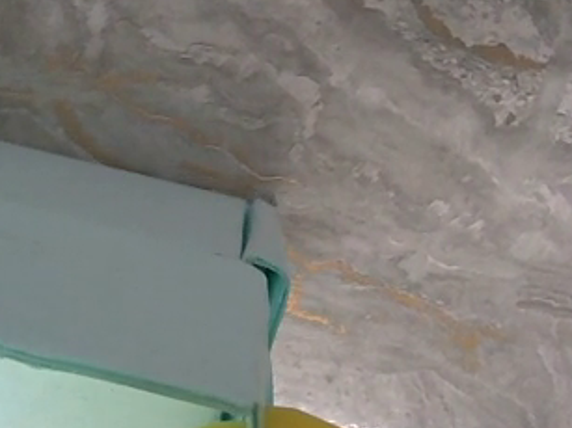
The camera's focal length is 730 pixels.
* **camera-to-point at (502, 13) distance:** 19.6 centimeters.
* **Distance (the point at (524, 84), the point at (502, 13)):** 2.0 centimeters.
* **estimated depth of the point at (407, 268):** 20.9 centimeters.
